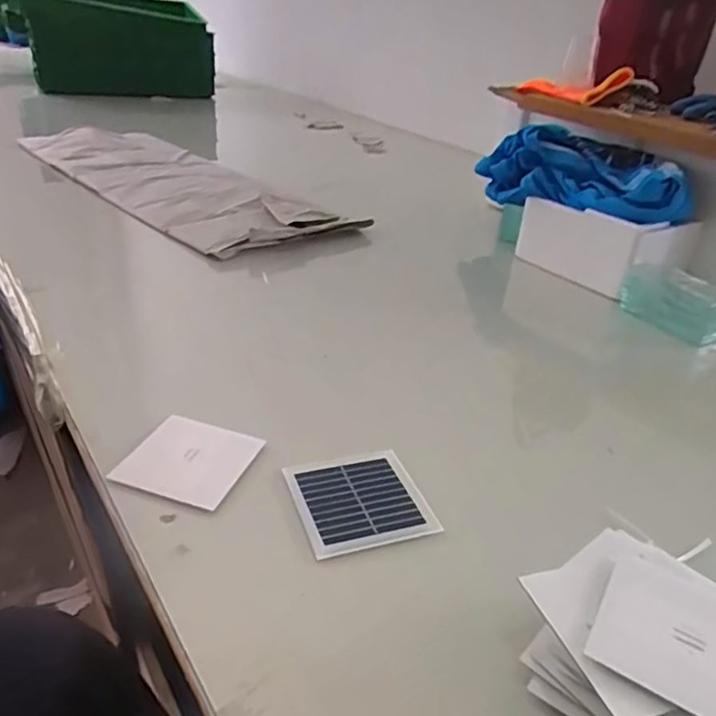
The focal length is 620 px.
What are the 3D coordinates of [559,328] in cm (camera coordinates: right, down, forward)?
(29.9, -4.3, 91.9)

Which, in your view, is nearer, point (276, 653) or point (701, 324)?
point (276, 653)

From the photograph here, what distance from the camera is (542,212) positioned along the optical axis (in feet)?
3.019

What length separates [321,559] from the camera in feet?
1.351

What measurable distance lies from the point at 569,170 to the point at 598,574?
2.360 feet

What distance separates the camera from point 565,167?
0.934m

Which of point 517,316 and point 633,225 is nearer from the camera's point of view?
point 633,225

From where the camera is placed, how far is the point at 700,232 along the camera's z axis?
903 millimetres

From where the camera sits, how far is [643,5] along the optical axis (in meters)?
1.014

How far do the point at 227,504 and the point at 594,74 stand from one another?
3.239ft

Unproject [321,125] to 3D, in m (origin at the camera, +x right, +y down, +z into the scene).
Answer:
(-0.106, -0.679, 1.806)

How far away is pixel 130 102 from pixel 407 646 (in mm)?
2154

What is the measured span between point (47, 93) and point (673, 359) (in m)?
2.092

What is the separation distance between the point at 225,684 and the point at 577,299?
738mm

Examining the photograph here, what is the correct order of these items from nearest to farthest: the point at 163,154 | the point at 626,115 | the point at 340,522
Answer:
the point at 340,522
the point at 626,115
the point at 163,154

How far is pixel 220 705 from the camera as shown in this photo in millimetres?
325

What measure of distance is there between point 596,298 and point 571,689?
64.5cm

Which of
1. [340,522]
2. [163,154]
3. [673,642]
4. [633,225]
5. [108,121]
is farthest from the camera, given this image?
[108,121]

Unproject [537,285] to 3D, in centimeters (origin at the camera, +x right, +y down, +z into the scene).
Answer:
(27.6, -11.1, 95.2)

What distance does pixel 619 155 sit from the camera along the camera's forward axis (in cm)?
93.7

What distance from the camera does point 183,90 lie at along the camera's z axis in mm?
2165

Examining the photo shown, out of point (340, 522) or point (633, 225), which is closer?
point (340, 522)

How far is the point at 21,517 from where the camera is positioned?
4.682ft
